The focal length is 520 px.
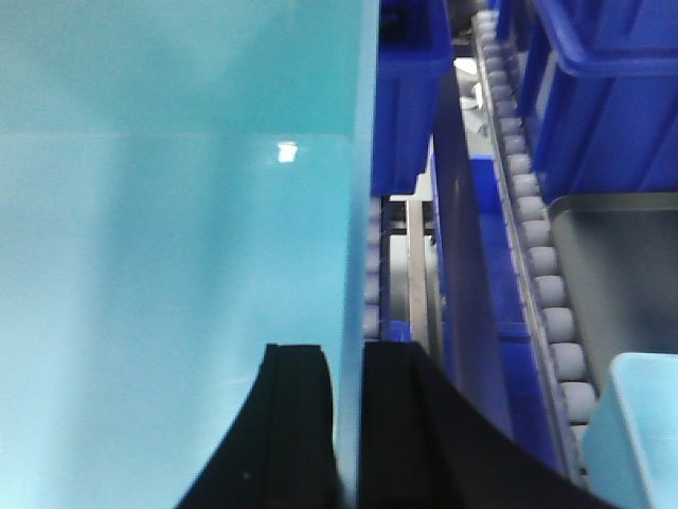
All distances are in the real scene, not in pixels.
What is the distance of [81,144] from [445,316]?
1.062 ft

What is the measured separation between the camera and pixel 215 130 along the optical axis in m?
0.229

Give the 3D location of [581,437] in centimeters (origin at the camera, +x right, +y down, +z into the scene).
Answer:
(17.9, 14.8, 39.0)

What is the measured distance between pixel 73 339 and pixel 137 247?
0.043 m

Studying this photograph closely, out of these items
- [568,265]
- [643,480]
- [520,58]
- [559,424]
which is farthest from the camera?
[520,58]

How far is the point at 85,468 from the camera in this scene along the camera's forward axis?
19.4 cm

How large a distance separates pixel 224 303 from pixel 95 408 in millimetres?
61

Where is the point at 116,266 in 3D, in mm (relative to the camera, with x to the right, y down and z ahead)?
(-88, 12, 209)

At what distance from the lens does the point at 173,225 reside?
0.698ft

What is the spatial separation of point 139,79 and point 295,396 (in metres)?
0.166

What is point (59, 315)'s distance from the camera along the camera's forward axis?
20.9 centimetres

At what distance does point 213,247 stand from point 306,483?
145mm

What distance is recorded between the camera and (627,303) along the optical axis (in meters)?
0.463

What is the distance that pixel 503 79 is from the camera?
0.717 metres

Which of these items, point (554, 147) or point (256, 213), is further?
point (554, 147)

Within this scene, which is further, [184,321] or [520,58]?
[520,58]

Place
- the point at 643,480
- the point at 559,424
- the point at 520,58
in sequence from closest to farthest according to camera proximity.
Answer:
1. the point at 643,480
2. the point at 559,424
3. the point at 520,58

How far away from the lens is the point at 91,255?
0.696 feet

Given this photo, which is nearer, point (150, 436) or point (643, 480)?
point (150, 436)

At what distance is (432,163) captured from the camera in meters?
0.568

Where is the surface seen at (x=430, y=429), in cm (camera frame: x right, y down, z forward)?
(1.5, 3.1, 8.4)

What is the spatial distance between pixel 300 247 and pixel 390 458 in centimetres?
13.5

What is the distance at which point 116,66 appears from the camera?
0.212m
